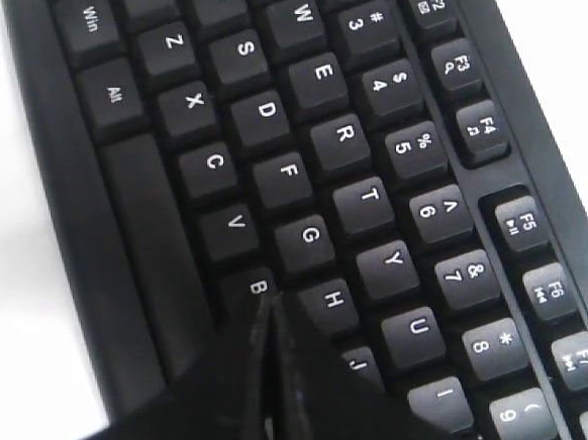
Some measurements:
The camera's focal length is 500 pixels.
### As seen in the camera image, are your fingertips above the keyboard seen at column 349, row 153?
No.

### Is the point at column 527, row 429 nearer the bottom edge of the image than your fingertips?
Yes.

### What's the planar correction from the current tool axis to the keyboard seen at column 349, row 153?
It's 2.3 centimetres to the right and 4.1 centimetres up in the gripper's frame.

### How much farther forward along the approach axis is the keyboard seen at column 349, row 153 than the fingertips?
3.6 centimetres along the approach axis.

